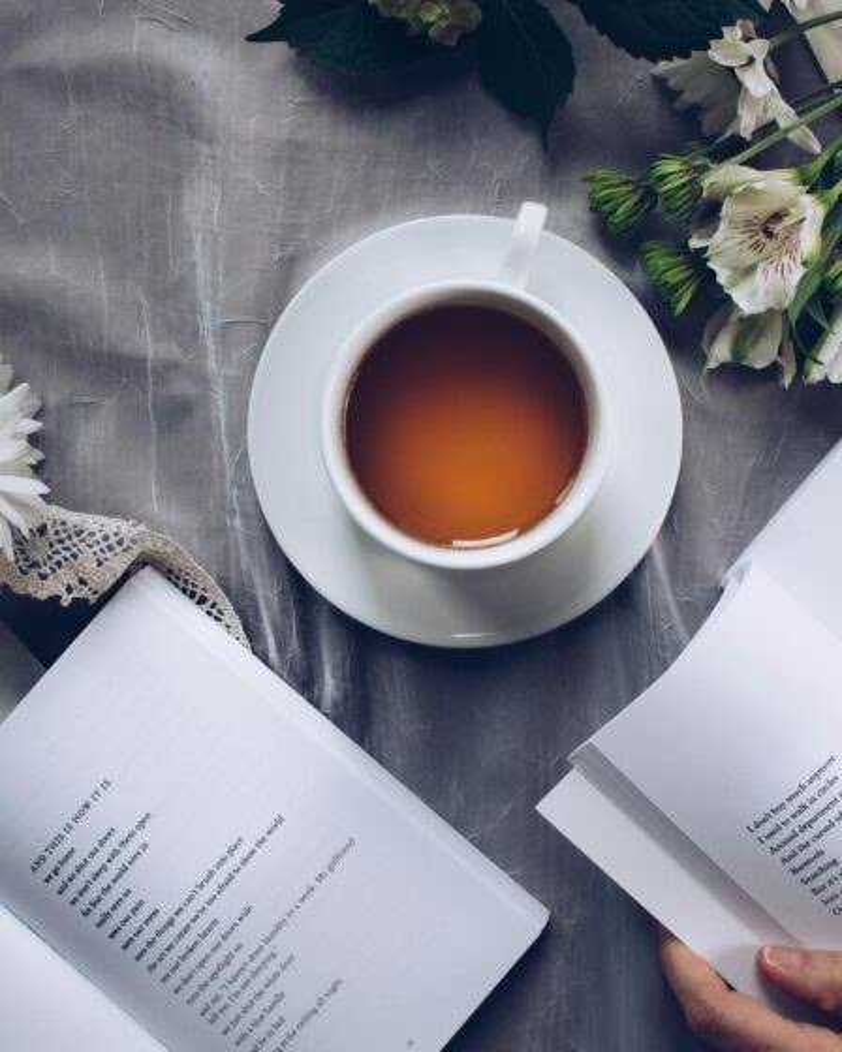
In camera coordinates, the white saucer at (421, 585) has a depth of 59.3cm.
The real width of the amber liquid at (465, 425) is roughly 8.2cm.
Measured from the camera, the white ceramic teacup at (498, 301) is 56.4cm away.
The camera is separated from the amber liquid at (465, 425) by 59.4cm.
